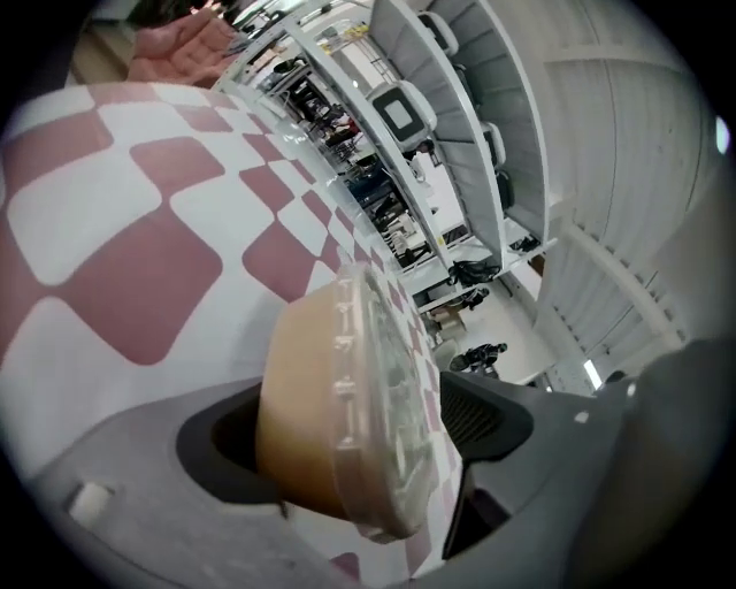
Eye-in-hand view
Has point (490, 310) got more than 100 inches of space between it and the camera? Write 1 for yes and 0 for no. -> 1
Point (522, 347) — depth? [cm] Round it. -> 354 centimetres.
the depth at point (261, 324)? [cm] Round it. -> 12 centimetres.
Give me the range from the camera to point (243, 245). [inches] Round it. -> 5 inches.
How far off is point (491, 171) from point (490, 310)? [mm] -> 4778 millimetres.
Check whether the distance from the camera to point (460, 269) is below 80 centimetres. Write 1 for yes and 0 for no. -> 0
